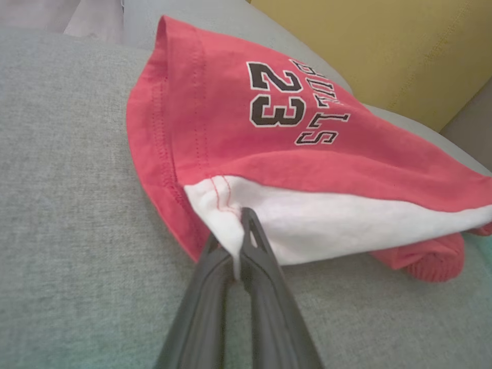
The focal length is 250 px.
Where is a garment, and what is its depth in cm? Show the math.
Pixel: (254, 137)
Edge pixels: (127, 112), (457, 242)
Apparent span = sqrt((457 - 127)^2 + (242 - 112)^2) = 355 px
True span ≈ 19.8 cm
Depth = focal length * true span / apparent span = 250 * 19.8 / 355 = 13.9 cm
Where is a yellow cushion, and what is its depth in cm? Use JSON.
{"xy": [416, 52], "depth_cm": 59.0}
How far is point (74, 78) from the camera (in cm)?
17.7
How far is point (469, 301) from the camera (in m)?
0.17
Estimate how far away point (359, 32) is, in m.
0.71
